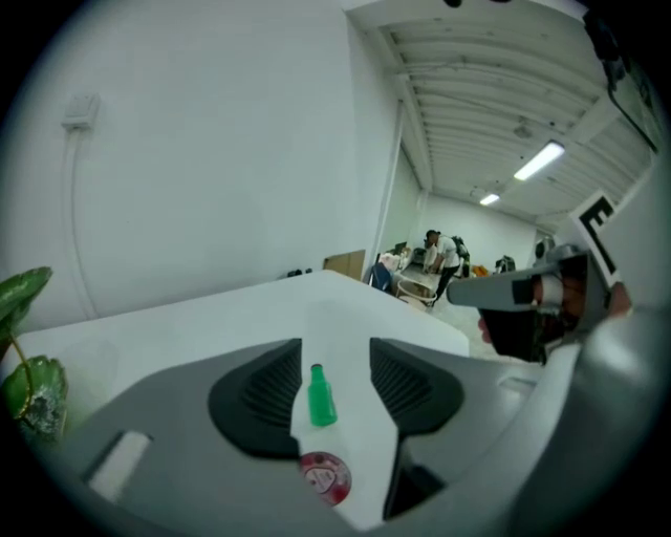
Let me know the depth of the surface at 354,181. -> 1.055 m
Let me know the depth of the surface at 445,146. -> 2.137 m
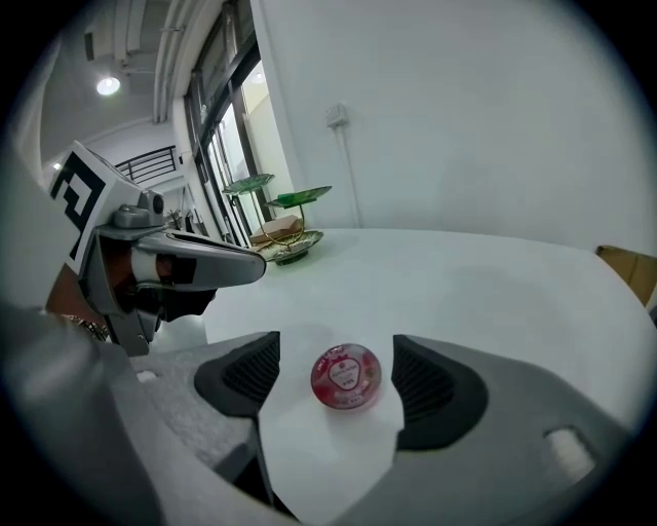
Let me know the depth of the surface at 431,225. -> 0.533 m
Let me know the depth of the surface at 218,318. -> 0.288 m
